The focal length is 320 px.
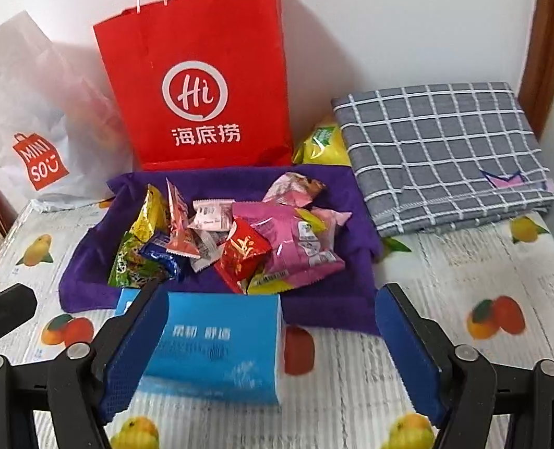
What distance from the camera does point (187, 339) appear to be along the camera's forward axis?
246 millimetres

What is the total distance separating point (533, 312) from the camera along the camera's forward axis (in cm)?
27.3

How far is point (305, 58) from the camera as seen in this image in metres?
0.44

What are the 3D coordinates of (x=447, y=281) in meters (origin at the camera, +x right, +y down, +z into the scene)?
(0.193, 0.067, 0.325)

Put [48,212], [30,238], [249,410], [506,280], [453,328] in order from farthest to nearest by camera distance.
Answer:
[48,212]
[30,238]
[506,280]
[453,328]
[249,410]

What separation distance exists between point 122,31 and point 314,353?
41.2 cm

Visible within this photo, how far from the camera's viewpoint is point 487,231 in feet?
1.21

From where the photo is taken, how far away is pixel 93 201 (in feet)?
1.52

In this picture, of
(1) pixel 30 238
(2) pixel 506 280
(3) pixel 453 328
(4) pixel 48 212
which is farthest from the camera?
(4) pixel 48 212

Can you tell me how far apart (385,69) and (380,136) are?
12.5 cm

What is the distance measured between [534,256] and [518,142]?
20.4 cm

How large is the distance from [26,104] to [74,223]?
8.01 inches

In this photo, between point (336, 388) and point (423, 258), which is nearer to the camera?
point (336, 388)

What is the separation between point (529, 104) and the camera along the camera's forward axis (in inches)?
16.97

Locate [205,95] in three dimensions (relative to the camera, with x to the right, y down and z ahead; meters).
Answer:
(-0.088, -0.157, 0.363)

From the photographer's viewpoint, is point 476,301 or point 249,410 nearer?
point 249,410

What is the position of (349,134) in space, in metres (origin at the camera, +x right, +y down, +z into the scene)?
(0.101, -0.123, 0.424)

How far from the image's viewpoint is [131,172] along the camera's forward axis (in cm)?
45.1

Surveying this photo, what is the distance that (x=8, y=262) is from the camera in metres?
0.39

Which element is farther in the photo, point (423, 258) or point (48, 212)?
point (48, 212)

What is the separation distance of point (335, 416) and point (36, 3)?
2.286 feet

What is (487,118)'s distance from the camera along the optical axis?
0.42 metres

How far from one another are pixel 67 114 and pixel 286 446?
458 mm
